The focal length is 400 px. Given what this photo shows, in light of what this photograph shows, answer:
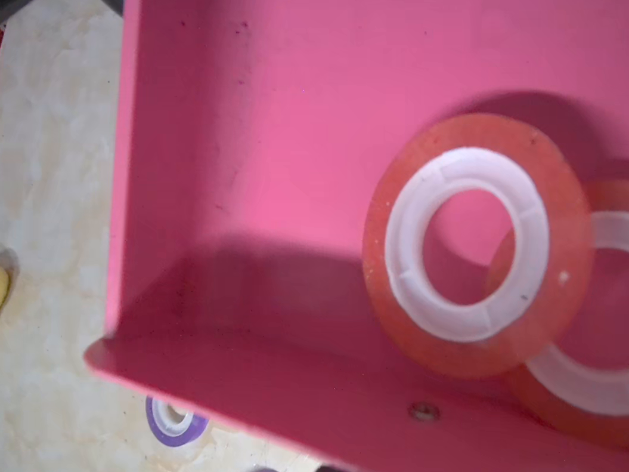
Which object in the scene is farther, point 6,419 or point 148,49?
point 6,419

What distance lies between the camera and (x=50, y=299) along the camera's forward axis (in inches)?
16.71

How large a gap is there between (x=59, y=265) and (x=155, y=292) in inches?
13.98

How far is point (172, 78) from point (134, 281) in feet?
0.162

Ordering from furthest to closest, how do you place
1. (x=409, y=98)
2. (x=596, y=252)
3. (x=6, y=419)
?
(x=6, y=419)
(x=409, y=98)
(x=596, y=252)

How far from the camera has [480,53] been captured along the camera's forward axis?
93mm

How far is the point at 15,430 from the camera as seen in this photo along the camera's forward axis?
0.419 meters

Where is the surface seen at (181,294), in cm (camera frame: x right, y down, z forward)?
(-3.6, 1.6, 12.5)

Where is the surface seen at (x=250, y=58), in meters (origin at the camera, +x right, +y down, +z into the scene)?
(-0.016, -0.046, 0.124)

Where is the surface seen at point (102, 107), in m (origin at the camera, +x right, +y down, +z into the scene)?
(-0.185, -0.107, 0.430)

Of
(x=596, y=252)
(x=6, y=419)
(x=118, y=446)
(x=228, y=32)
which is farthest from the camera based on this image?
(x=6, y=419)

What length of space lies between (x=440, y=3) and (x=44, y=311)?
0.440m

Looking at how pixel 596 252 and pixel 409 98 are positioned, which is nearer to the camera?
pixel 596 252

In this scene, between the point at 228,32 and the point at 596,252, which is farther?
the point at 228,32

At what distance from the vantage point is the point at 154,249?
11.9cm

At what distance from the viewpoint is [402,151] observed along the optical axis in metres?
0.094

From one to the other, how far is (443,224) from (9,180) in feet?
1.693

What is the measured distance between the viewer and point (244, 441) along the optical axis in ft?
0.939

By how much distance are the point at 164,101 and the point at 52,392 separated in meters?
0.376

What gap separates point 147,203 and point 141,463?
28.9 cm

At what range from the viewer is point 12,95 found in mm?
515

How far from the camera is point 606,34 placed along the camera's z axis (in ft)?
0.256

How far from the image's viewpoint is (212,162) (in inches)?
4.96
